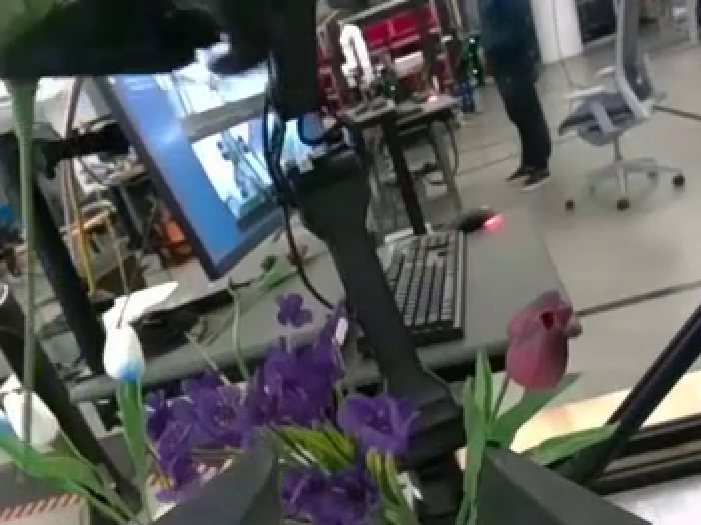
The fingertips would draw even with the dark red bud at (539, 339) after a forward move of 24.1 cm.
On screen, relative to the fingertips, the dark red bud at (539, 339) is higher.
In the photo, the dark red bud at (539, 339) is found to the right of the gripper.
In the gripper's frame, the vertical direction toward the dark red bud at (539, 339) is down.
